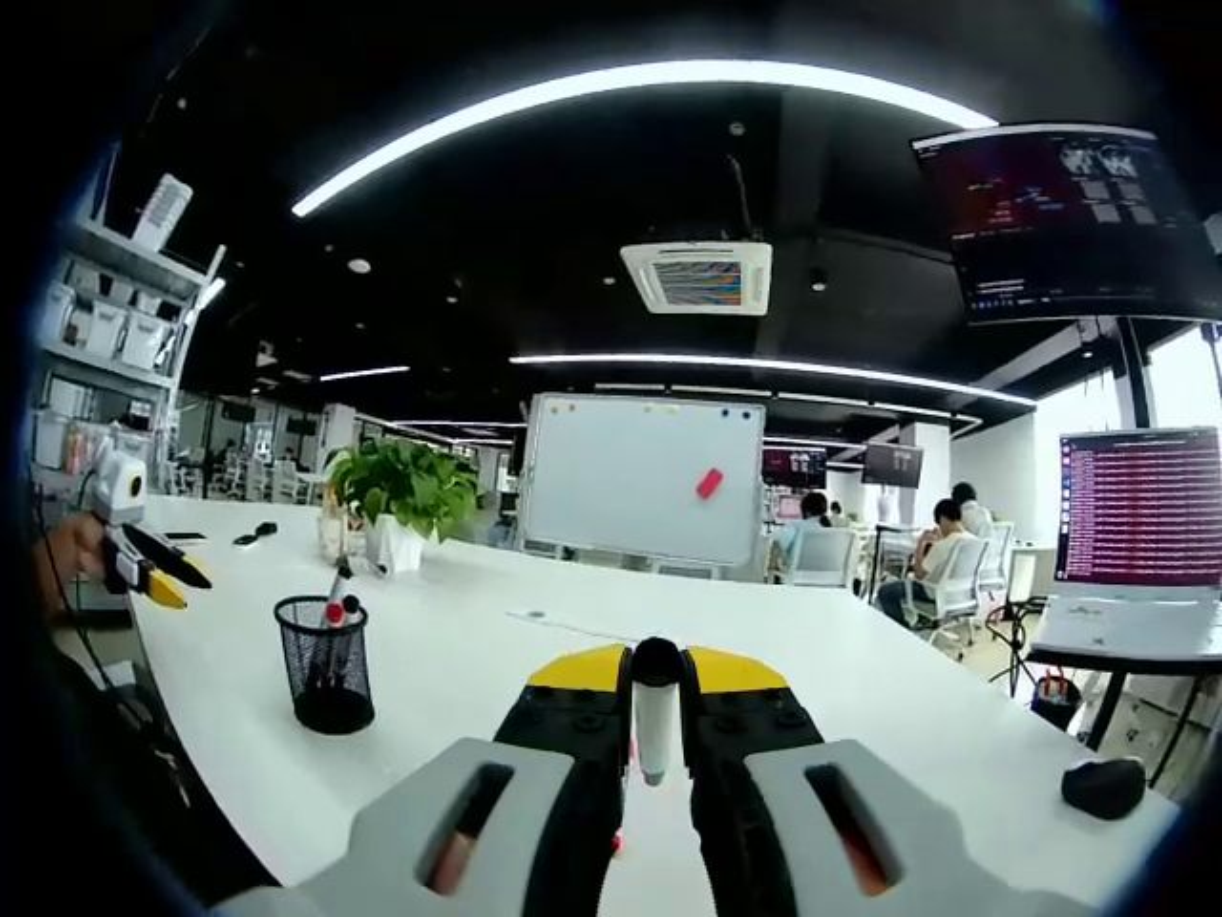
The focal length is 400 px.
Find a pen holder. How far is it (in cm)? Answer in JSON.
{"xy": [325, 654], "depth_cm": 20.6}
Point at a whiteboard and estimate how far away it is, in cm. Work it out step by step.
Position in the image: (617, 467)
Edges: (526, 465), (760, 486)
Size in pixels = sqrt((760 - 526)**2 + (486 - 465)**2) = 235 px
Real size ~ 91.7 cm
Depth = focal length * real size / size in pixels = 400 * 91.7 / 235 = 156.1 cm
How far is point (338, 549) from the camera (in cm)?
71.4
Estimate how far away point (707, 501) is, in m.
1.44
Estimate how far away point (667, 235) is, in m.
2.34
